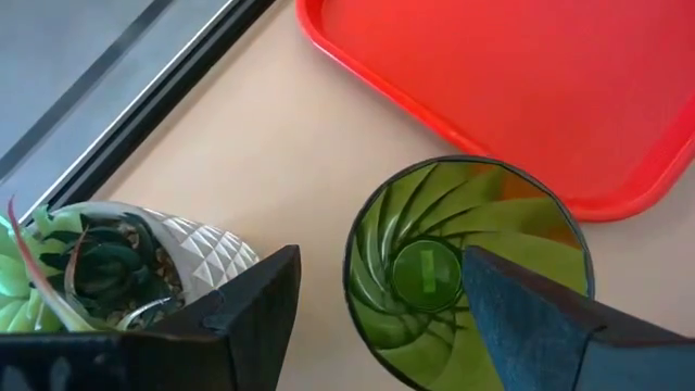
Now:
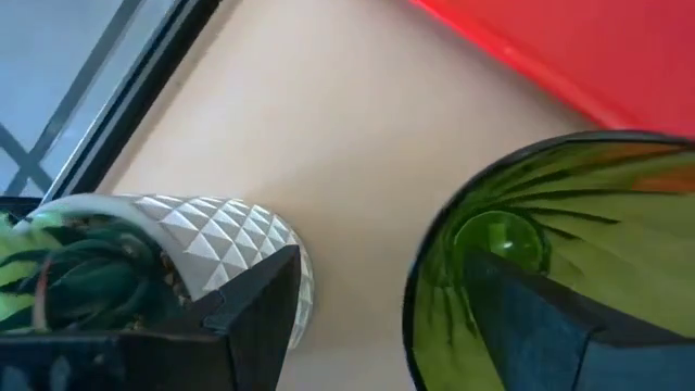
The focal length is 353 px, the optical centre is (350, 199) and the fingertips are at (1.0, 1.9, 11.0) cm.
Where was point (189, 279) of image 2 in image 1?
[181, 268]
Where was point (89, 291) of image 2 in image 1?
[108, 265]
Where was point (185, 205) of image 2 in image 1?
[176, 218]
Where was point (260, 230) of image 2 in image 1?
[232, 247]
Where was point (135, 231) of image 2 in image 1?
[141, 228]
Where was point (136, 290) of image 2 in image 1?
[133, 276]
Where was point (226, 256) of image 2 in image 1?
[208, 257]
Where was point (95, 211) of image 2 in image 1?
[112, 210]
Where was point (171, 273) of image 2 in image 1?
[162, 267]
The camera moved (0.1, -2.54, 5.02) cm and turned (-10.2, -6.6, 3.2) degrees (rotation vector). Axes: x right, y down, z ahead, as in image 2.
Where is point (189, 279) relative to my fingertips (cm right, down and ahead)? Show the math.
Same point in image 1: (181, 268)
Lens distortion: small
With the camera's turn undone = (181, 268) rotated by (10.2, 6.6, -3.2) degrees = (233, 210)
Shift in y = 210 - 279 = -69 px
Pixels from centre = 210 - 199 = 11 px
Depth = (focal length × move down - pixels from centre × move ahead) / shift = (353 × (-2.54) - 11 × 5.02) / (-69) = (-896.62 - 55.22) / (-69) = -951.84 / (-69) = 13.8 cm
Right of the camera = (x - centre x) × depth / focal length = (189 - 350) × 13.8 / 353 = -6.3 cm
Down from the camera = (y - centre y) × depth / focal length = (279 - 199) × 13.8 / 353 = 3.1 cm
From the fingertips = (right, down, depth) - fingertips = (-6.3, 3.1, 13.8) - (1.0, 1.9, 11.0) = (-7.3, 1.2, 2.8) cm
Is that point where the fingertips would close? no
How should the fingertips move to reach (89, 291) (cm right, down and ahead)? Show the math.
Same point in image 1: (108, 265)
Lens distortion: small
With the camera's turn undone = (108, 265) rotated by (10.2, 6.6, -3.2) degrees = (169, 210)
Shift in y = 210 - 291 = -81 px
Pixels from centre = 210 - 199 = 11 px
Depth = (focal length × move down - pixels from centre × move ahead) / shift = (353 × (-2.54) - 11 × 5.02) / (-81) = (-896.62 - 55.22) / (-81) = -951.84 / (-81) = 11.8 cm
Right of the camera = (x - centre x) × depth / focal length = (89 - 350) × 11.8 / 353 = -8.7 cm
Down from the camera = (y - centre y) × depth / focal length = (291 - 199) × 11.8 / 353 = 3.1 cm
From the fingertips = (right, down, depth) - fingertips = (-8.7, 3.1, 11.8) - (1.0, 1.9, 11.0) = (-9.7, 1.2, 0.8) cm
Is that point where the fingertips would close? no
